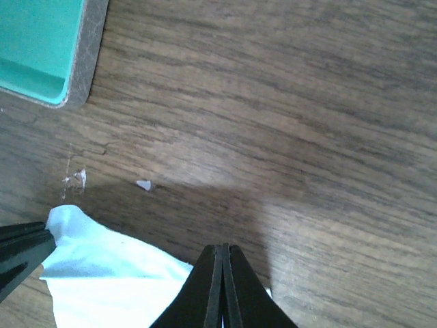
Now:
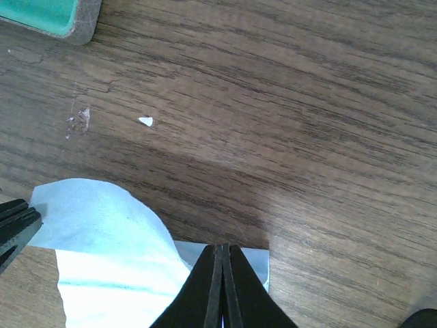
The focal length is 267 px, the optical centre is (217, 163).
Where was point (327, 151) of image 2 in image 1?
[331, 221]
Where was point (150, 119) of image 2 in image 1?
[148, 182]
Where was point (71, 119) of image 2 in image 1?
[67, 179]
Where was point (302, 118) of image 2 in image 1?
[305, 187]
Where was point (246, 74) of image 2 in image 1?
[247, 141]
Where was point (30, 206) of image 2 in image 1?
moved
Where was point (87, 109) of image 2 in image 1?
[83, 170]
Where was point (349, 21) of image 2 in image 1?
[353, 92]
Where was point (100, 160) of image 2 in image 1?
[98, 221]
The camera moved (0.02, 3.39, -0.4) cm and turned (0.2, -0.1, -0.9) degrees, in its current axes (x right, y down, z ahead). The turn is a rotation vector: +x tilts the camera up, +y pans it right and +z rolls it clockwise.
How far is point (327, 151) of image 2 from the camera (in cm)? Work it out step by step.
Match in image 1: (331, 221)
Lens distortion: small
Corrected for the turn = (331, 221) rotated by (-0.2, 0.1, 0.9) degrees = (331, 224)
Disparity in y = 224 − 151 = 73 px
Pixels from centre = 224 − 163 = 61 px
Depth = (focal length × move down − pixels from centre × move ahead) / disparity = (267 × 3.39 − 61 × (-0.4)) / 73 = (905.13 − (-24.4)) / 73 = 929.53 / 73 = 12.7 cm
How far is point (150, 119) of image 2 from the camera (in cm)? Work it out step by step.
Match in image 1: (148, 182)
Lens distortion: small
Corrected for the turn = (148, 182) rotated by (-0.2, 0.1, 0.9) degrees = (148, 182)
Disparity in y = 182 − 119 = 63 px
Pixels from centre = 182 − 163 = 19 px
Depth = (focal length × move down − pixels from centre × move ahead) / disparity = (267 × 3.39 − 19 × (-0.4)) / 63 = (905.13 − (-7.6)) / 63 = 912.73 / 63 = 14.5 cm
